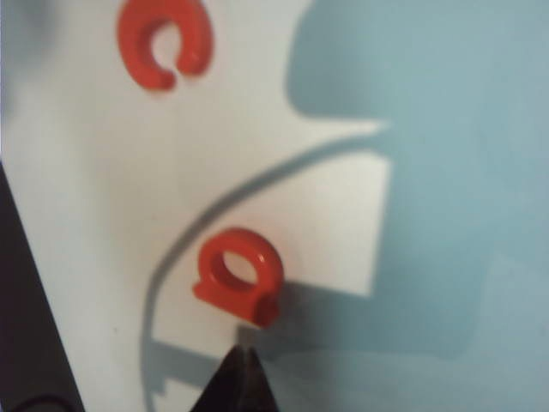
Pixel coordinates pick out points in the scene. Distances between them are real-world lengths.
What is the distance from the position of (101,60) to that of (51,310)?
9.1cm

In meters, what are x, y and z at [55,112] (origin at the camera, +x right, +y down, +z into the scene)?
(-0.068, -0.028, 0.118)

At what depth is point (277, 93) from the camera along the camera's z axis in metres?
0.09

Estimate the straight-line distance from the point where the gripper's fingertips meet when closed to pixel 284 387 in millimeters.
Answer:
19

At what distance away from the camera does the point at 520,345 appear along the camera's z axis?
0.08m

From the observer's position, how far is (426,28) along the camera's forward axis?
0.241 ft

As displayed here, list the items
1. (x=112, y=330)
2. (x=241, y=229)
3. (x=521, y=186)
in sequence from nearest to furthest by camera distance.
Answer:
(x=521, y=186), (x=241, y=229), (x=112, y=330)

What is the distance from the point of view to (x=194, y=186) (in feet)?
0.34

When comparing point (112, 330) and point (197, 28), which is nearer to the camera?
point (197, 28)

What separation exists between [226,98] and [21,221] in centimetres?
9.5

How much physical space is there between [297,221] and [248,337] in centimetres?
3.7

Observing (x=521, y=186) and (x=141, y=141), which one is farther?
(x=141, y=141)

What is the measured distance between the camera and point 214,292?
103mm

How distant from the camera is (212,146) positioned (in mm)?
98

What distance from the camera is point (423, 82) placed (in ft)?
0.25

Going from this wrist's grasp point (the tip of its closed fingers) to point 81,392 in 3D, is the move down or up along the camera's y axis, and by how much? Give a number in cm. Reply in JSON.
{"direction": "down", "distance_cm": 3.2}

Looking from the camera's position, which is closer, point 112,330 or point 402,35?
point 402,35

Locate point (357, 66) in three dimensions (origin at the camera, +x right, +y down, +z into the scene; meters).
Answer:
(0.016, -0.028, 0.080)

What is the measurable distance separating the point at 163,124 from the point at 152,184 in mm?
17

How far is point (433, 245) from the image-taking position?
8.2cm

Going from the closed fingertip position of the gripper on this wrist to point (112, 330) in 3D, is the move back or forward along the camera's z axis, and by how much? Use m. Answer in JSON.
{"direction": "forward", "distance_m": 0.034}

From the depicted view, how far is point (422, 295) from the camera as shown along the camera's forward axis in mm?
85

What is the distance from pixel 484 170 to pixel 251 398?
0.06 m

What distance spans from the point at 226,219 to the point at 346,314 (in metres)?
0.04

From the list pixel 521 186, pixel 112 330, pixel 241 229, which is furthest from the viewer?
pixel 112 330

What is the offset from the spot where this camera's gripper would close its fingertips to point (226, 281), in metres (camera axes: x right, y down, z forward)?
(-0.005, -0.017, 0.007)

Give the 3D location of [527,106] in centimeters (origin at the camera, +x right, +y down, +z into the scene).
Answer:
(4.4, -1.7, 7.0)
